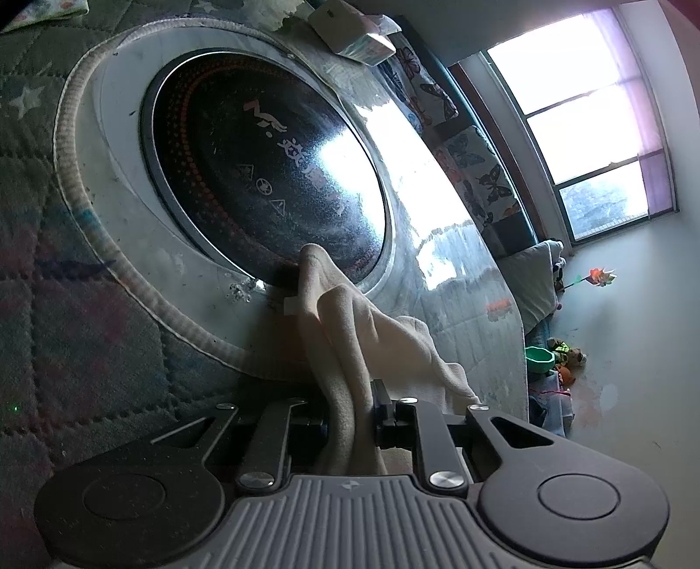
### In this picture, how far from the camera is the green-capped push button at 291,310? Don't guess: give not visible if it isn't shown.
not visible

### What is the true 3D distance from the spot at 519,210 to the spot at 256,165?
202.8 centimeters.

### Give the pixel coordinates of the round black hob. Don't guess: give not visible if it isn't shown.
263,166

### the spot at 528,330 vs the spot at 271,471, which is further away
The spot at 528,330.

